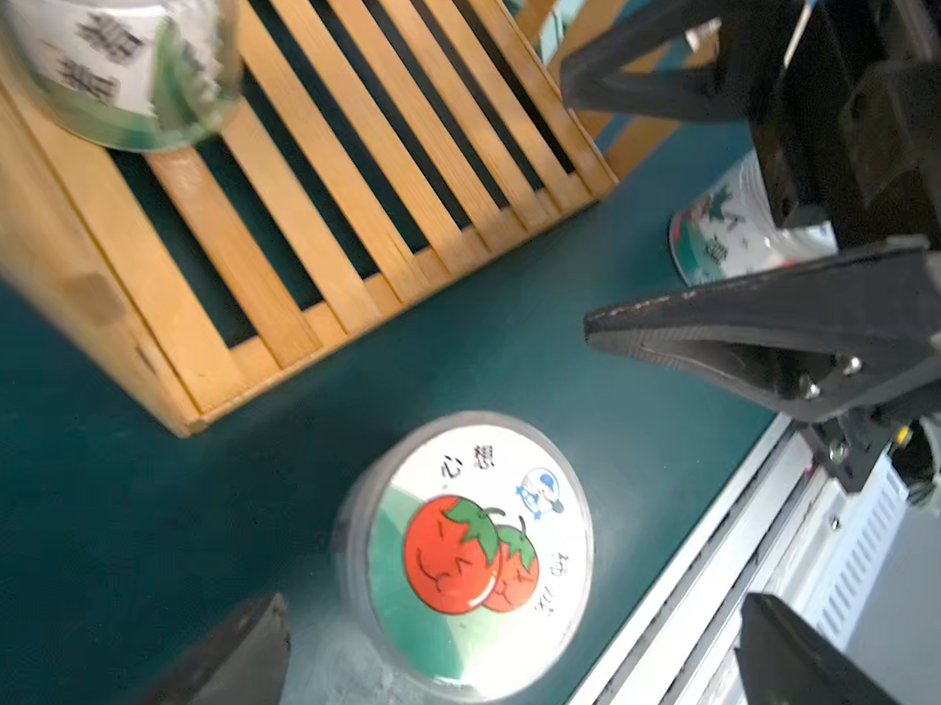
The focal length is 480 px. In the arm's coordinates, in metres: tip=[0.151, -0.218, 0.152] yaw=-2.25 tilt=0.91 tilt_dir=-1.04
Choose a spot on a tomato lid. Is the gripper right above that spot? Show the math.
Tomato lid: pixel (467, 556)
Going straight down, the gripper lands at: (432, 580)
Gap right in the image ~ 0.011 m
Gap up in the image ~ 0.006 m
Image right, in the arm's axes = (cos(yaw), sin(yaw)) = (cos(-2.25), sin(-2.25)) = (-0.628, -0.778)
Image up, in the arm's axes = (-sin(yaw), cos(yaw)) = (0.778, -0.628)
Move = gap right * image right + gap up * image up = 0.011 * (-0.628, -0.778) + 0.006 * (0.778, -0.628) = (-0.002, -0.012) m
Goal = tip + move = (0.151, -0.218) + (-0.002, -0.012) = (0.149, -0.230) m
Length of the move = sqrt((-0.002)**2 + (-0.012)**2) = 0.012 m
Lined up (within 0.02 m)? 0.012 < 0.02, so yes
